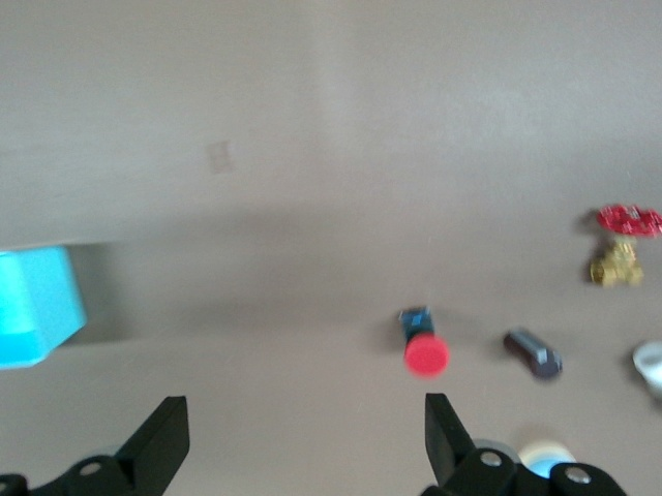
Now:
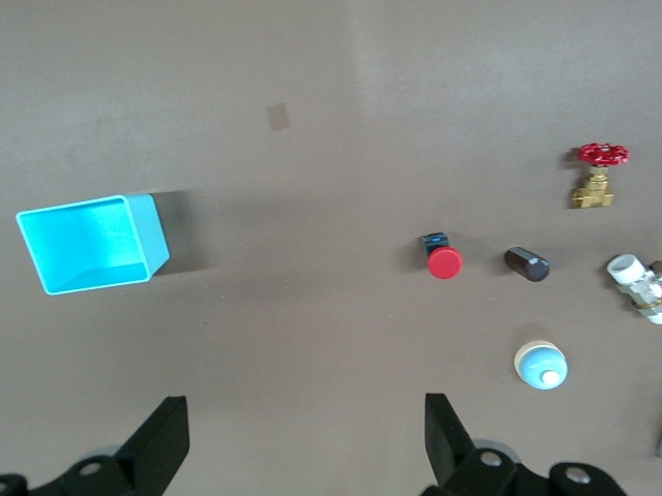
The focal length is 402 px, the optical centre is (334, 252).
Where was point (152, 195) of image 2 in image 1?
[65, 247]
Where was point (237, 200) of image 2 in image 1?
[169, 258]
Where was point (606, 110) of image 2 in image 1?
[633, 164]
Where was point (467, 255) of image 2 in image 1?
[456, 336]
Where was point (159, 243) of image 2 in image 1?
[70, 307]
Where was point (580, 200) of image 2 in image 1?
[600, 274]
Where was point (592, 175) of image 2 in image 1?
[615, 243]
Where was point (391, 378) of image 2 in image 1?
[360, 484]
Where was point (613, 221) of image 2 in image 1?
[641, 301]
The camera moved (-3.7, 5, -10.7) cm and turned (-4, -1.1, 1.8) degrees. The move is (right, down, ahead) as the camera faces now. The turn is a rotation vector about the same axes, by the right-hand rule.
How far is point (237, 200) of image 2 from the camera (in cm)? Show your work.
Match in image 1: (169, 258)
Lens distortion: small
Without the rotation = (169, 258) rotated by (4, 1.1, -1.8) degrees = (178, 235)
Parallax in x = 178 - 237 = -59 px
Pixels from centre = 178 - 334 = -156 px
Depth = (focal length × move right - pixels from centre × move ahead) / parallax = (402 × (-3.7) - (-156) × (-10.7)) / (-59) = (-1487.4 - 1669.2) / (-59) = -3156.6 / (-59) = 53.5 cm
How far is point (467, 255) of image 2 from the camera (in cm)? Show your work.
Match in image 1: (456, 336)
Lens distortion: small
Without the rotation = (456, 336) rotated by (4, 1.1, -1.8) degrees = (465, 304)
Parallax in y = 304 - 255 = 49 px
Pixels from centre = 304 - 252 = 52 px
Depth = (focal length × move down - pixels from centre × move ahead) / parallax = (402 × 5 - 52 × (-10.7)) / 49 = (2010 - (-556.4)) / 49 = 2566.4 / 49 = 52.4 cm
